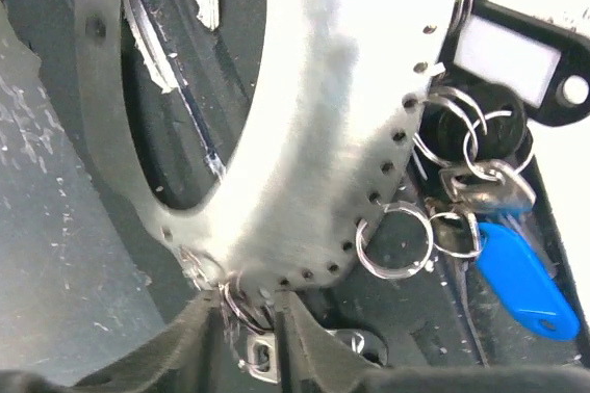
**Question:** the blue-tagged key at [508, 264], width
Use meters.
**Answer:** 0.016 m.

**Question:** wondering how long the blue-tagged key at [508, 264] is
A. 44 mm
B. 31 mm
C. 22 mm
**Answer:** A

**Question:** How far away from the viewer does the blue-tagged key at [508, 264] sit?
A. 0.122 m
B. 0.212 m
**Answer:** A

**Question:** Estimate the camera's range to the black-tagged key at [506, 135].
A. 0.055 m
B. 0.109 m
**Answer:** B

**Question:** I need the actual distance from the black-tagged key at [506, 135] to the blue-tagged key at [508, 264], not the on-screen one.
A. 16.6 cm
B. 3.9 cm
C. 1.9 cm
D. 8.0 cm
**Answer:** B

